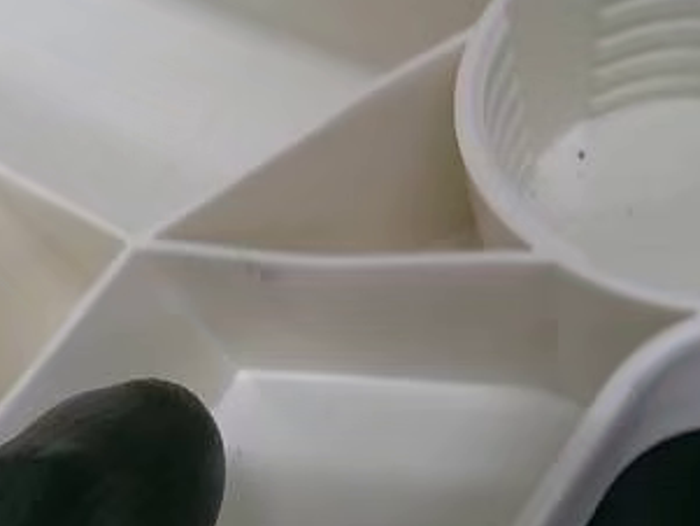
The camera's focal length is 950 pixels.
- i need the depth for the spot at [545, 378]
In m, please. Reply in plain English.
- In camera coordinates, the spot at [545, 378] has a depth of 0.113 metres.
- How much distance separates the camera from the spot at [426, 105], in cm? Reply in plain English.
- The camera is separated from the spot at [426, 105] by 12.5 centimetres.
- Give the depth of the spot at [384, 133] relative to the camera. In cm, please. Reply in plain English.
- Along the camera's viewing axis, the spot at [384, 133] is 12.5 centimetres out.
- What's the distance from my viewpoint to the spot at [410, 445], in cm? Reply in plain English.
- The depth of the spot at [410, 445] is 11.7 centimetres.
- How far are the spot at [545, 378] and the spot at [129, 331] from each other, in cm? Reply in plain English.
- The distance separating the spot at [545, 378] and the spot at [129, 331] is roughly 5.1 centimetres.
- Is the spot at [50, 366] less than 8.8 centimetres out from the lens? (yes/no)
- No
